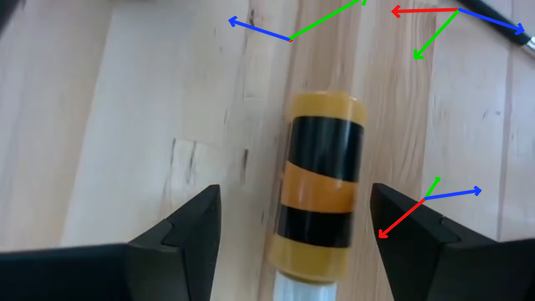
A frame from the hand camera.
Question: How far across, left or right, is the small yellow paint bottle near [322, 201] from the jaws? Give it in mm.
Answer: right by 10

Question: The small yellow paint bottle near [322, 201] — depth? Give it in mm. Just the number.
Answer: 104

